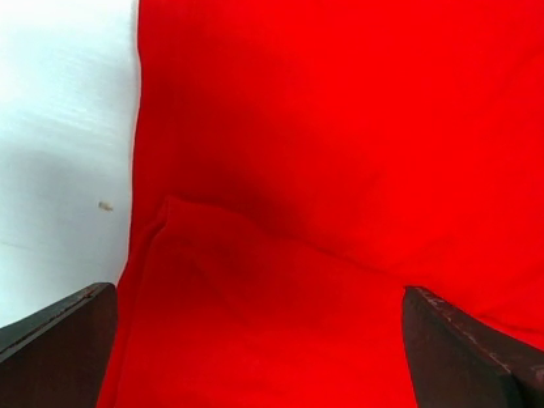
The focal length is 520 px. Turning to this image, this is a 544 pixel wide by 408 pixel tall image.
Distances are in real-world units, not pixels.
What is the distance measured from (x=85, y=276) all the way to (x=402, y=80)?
0.536 ft

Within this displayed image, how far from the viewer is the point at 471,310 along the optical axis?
10.51 inches

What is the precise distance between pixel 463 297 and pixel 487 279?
0.015 metres

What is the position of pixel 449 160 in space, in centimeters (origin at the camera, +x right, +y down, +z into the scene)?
(7.9, -1.9, 23.0)

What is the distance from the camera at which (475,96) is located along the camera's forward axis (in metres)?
0.219

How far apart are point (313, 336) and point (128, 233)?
107mm

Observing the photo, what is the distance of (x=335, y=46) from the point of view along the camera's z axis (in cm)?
20.5

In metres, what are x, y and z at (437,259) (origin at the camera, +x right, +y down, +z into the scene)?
(0.082, 0.028, 0.251)

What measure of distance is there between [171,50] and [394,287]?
152 mm

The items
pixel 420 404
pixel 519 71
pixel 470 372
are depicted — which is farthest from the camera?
pixel 519 71

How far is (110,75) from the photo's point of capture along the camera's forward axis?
0.200 m

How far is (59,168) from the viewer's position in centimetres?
21.2

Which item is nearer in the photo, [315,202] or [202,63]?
[202,63]

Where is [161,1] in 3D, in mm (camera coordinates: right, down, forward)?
(-40, -73, 191)

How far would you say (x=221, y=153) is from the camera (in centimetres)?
21.7

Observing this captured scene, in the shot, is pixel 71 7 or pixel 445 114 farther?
pixel 445 114

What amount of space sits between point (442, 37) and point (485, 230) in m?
0.095

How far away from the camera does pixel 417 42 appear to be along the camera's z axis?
20.8 cm

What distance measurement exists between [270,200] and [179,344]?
88 millimetres

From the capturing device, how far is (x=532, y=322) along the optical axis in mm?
275

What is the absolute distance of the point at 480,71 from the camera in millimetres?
215

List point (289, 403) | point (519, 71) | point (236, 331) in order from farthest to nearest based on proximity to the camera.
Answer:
point (289, 403) → point (236, 331) → point (519, 71)
